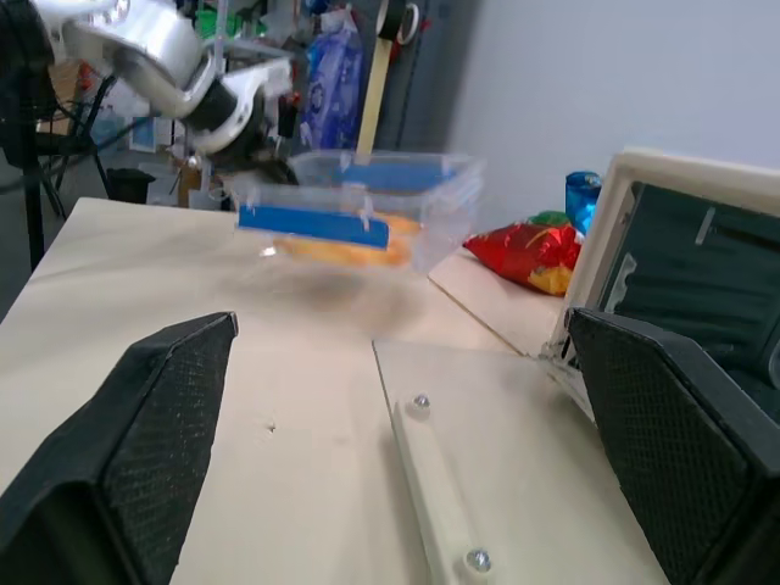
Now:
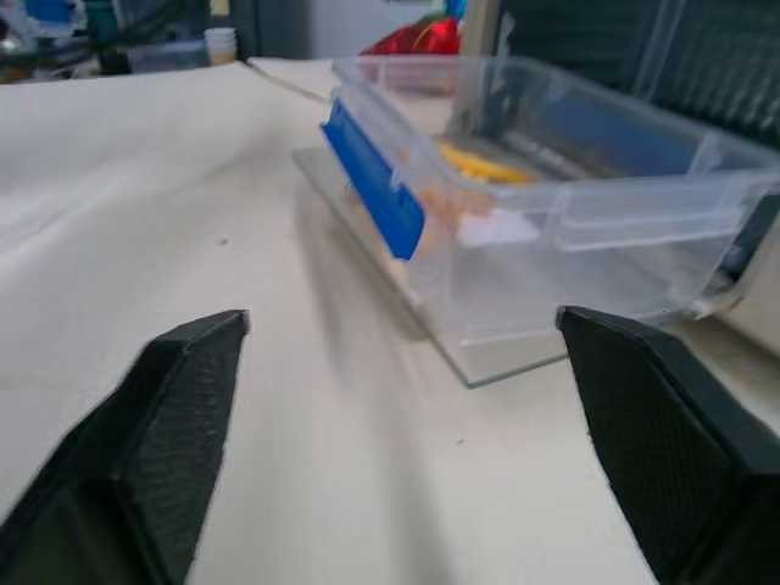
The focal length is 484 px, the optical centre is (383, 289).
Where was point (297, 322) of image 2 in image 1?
[311, 569]
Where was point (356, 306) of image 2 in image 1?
[384, 567]
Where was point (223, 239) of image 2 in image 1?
[274, 423]
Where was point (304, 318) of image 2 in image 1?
[319, 566]
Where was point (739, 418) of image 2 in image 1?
on the gripper
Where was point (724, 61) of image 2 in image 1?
out of view
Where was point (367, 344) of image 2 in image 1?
out of view
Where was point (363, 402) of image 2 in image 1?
out of view
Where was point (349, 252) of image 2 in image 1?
[398, 481]
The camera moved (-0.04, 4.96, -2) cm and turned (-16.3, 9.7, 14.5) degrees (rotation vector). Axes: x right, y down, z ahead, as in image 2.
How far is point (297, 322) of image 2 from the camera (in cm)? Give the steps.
In image 1: (311, 569)
Lens distortion: small
With the camera's turn undone = (311, 569) rotated by (16.3, -9.7, -14.5) degrees = (289, 431)
Disparity in y = 431 − 322 = 109 px
Pixels from centre = 431 − 289 = 142 px
Depth = (focal length × move down − pixels from centre × move ahead) / disparity = (484 × 4.96 − 142 × (-2)) / 109 = (2400.64 − (-284)) / 109 = 2684.64 / 109 = 24.6 cm
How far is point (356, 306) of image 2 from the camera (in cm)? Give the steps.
In image 1: (384, 567)
Lens distortion: small
With the camera's turn undone = (384, 567) rotated by (16.3, -9.7, -14.5) degrees = (353, 409)
Disparity in y = 409 − 306 = 103 px
Pixels from centre = 409 − 289 = 120 px
Depth = (focal length × move down − pixels from centre × move ahead) / disparity = (484 × 4.96 − 120 × (-2)) / 103 = (2400.64 − (-240)) / 103 = 2640.64 / 103 = 25.6 cm
